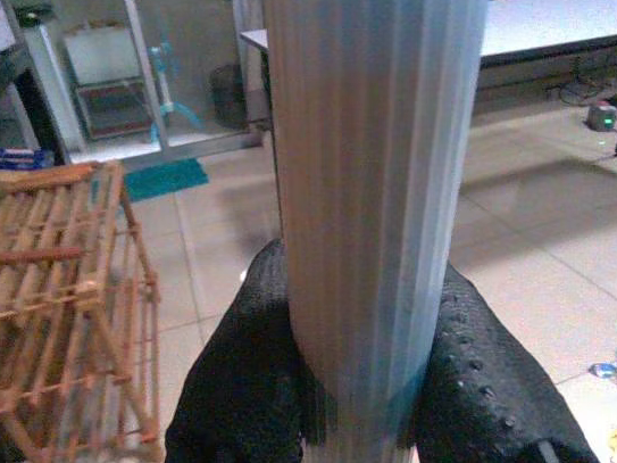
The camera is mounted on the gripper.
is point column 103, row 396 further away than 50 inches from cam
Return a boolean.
false

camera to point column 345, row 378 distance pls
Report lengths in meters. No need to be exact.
around 0.06 meters

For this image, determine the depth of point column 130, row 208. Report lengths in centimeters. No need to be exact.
around 123 centimeters

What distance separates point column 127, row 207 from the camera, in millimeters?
around 1223 millimeters

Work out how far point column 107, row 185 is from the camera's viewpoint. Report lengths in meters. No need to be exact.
around 1.08 meters

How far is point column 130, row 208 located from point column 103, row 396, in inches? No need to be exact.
around 19 inches

